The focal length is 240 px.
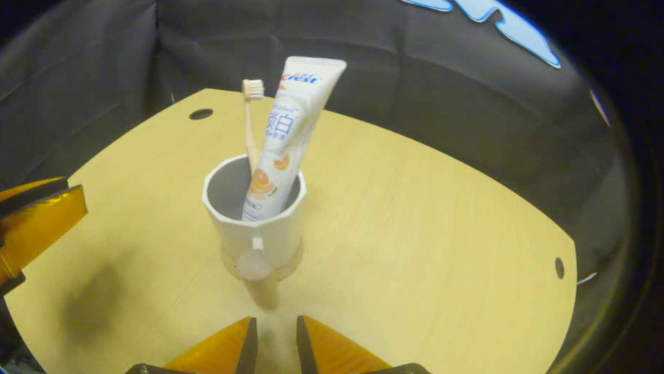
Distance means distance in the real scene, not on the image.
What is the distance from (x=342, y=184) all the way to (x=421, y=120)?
280 mm

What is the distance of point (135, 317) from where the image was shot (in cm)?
15.3

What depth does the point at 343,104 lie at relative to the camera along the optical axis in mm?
541

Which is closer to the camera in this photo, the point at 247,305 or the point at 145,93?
the point at 247,305

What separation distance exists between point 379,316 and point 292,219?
161mm

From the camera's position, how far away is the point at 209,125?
43.9 cm

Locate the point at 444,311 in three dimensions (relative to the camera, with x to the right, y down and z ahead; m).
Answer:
(0.147, 0.158, 0.221)

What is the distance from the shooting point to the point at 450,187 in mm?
385

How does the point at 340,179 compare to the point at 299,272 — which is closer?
the point at 299,272

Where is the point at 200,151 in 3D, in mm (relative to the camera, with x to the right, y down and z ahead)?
(-235, -82, 372)

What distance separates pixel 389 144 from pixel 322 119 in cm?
15.6

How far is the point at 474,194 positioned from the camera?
1.255 ft

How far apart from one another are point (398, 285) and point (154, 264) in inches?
11.90

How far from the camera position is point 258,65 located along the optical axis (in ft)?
1.75

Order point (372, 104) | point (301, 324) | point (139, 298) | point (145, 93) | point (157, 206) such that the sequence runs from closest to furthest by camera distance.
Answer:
point (301, 324), point (139, 298), point (157, 206), point (372, 104), point (145, 93)

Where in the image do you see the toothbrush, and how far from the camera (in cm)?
(251, 148), 18.2 cm

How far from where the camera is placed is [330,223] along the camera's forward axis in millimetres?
295

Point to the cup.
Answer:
(253, 220)

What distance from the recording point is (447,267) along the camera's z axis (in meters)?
0.27
